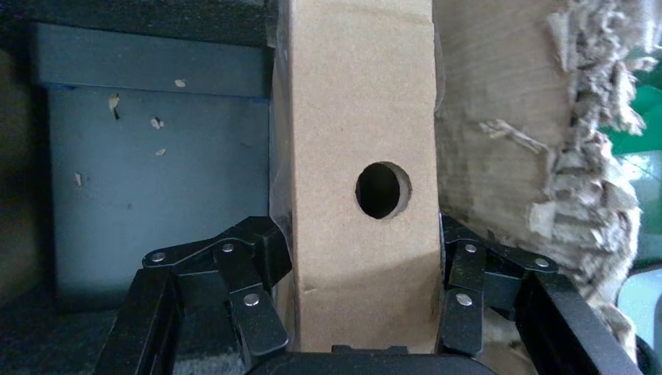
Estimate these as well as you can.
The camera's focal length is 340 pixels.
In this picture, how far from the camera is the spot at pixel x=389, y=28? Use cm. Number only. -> 11.1
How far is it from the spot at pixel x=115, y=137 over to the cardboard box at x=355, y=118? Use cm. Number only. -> 23.4
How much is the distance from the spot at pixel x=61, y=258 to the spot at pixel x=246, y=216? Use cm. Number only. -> 14.4
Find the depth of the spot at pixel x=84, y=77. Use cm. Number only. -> 24.8
